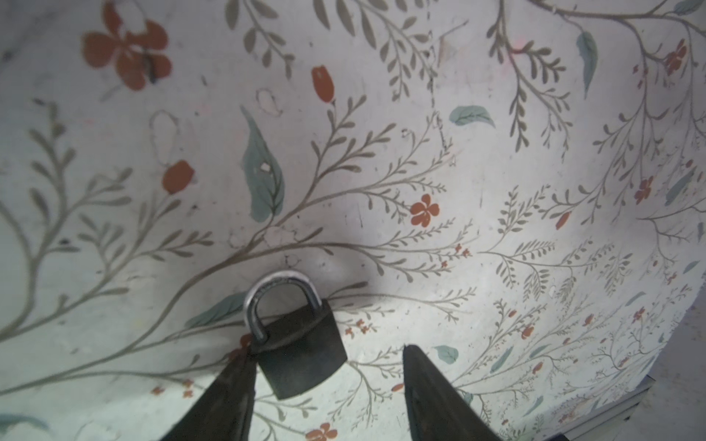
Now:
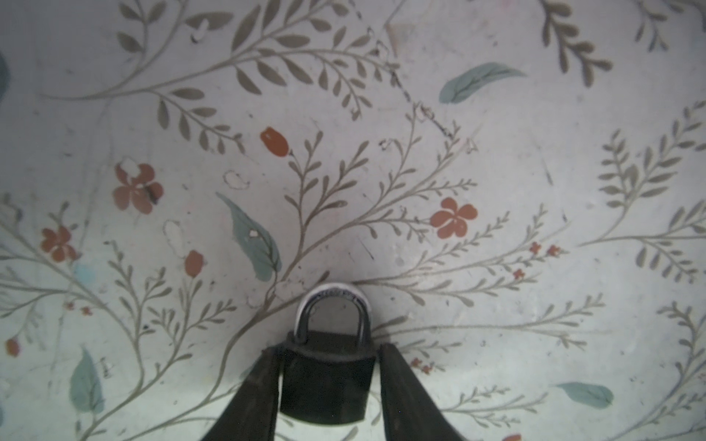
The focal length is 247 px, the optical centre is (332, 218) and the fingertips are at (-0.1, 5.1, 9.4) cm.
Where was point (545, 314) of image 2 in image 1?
[446, 296]
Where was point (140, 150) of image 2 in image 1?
[156, 1]
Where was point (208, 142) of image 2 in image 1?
[254, 45]
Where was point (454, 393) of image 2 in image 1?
[376, 351]
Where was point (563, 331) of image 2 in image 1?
[451, 309]
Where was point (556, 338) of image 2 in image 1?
[446, 314]
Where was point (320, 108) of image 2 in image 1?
[372, 75]
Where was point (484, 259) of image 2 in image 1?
[430, 248]
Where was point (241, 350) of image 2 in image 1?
[200, 293]
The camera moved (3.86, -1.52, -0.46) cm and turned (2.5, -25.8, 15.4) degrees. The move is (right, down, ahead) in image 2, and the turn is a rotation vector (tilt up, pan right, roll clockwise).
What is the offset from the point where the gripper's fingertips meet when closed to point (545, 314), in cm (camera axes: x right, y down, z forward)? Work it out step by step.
Match in image 1: (446, 296)
Lens distortion: small
With the camera's turn undone = (446, 296) rotated by (-2.5, 25.8, -15.4) degrees = (667, 278)
Disparity in x = 667 - 545 = 122 px
Pixels from centre = 667 - 332 = 335 px
Depth = (focal length * move right - pixels from centre * move ahead) / disparity = (247 * 3.86 - 335 * (-0.46)) / 122 = (953.42 - (-154.1)) / 122 = 1107.52 / 122 = 9.1 cm
Right of the camera ≈ 7.9 cm
Down from the camera ≈ 3.3 cm
Offset = (right, down, depth) - fingertips = (7.9, 3.3, 9.1) - (-0.1, 5.1, 9.4) = (8.0, -1.8, -0.3) cm
Would the fingertips close on that exact spot? no
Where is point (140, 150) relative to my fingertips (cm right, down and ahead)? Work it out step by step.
Match in image 1: (156, 1)
Lens distortion: small
With the camera's turn undone = (156, 1) rotated by (-2.5, 25.8, -15.4) degrees = (256, 89)
Disparity in x = 256 - 140 = 116 px
Pixels from centre = 256 - 332 = -76 px
Depth = (focal length * move right - pixels from centre * move ahead) / disparity = (247 * 3.86 - (-76) * (-0.46)) / 116 = (953.42 - 34.96) / 116 = 918.46 / 116 = 7.9 cm
Right of the camera = (x - centre x) * depth / focal length = (140 - 332) * 7.9 / 247 = -6.1 cm
Down from the camera = (y - centre y) * depth / focal length = (150 - 218) * 7.9 / 247 = -2.2 cm
Offset = (right, down, depth) - fingertips = (-6.1, -2.2, 7.9) - (-0.1, 5.1, 9.4) = (-6.0, -7.3, -1.5) cm
Would the fingertips close on that exact spot? no
